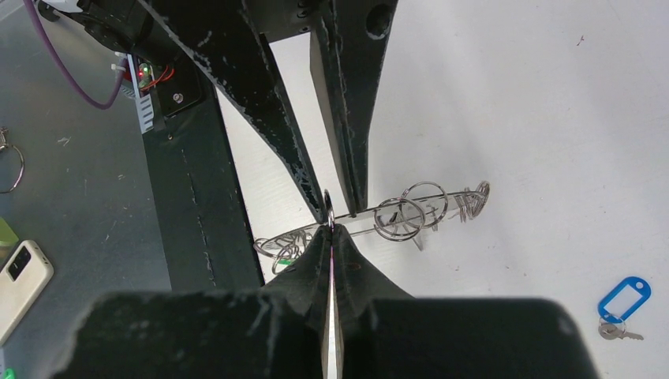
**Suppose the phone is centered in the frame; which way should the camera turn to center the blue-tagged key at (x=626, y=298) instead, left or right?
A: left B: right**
B

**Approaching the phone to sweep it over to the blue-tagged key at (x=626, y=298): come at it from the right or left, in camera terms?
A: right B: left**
B

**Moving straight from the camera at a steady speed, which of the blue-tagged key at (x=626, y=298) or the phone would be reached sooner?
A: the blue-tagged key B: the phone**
A

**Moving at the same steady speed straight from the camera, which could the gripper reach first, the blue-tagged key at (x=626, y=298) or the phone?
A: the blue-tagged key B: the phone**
A

